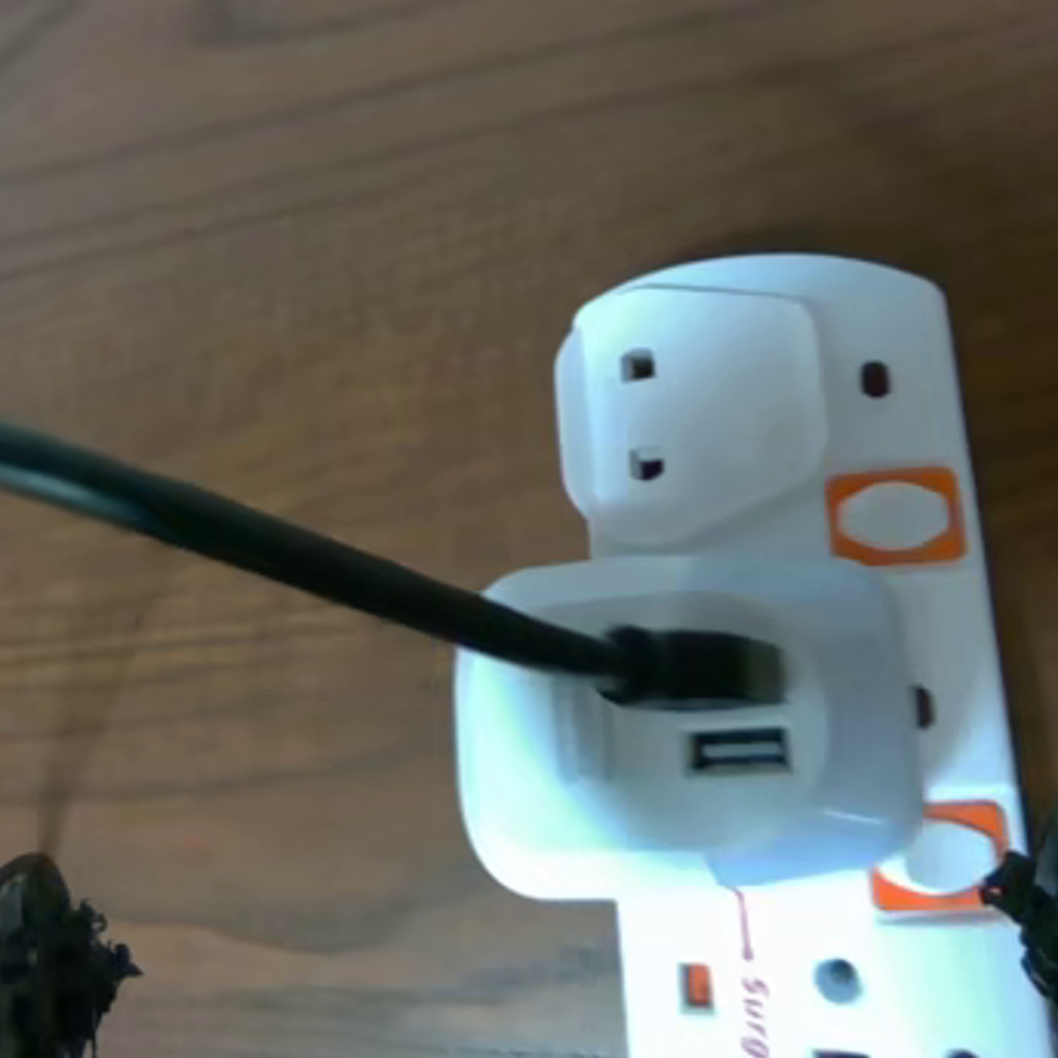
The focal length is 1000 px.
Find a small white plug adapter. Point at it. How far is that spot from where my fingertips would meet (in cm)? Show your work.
Where the fingertips would meet: at (517, 915), depth ~ 9.5 cm
Small white plug adapter: at (628, 801), depth ~ 14.0 cm
Forward = object depth - fingertip depth = 14.0 - 9.5 = 4.5 cm
Right of the fingertips ~ 1.6 cm
Down from the fingertips ~ 0.1 cm
Total distance = sqrt(forward**2 + right**2 + down**2) = sqrt(4.5**2 + 1.6**2 + 0.1**2) = 4.8 cm
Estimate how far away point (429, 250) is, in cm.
23.5
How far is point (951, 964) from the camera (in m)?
0.15
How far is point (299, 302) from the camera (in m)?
0.25
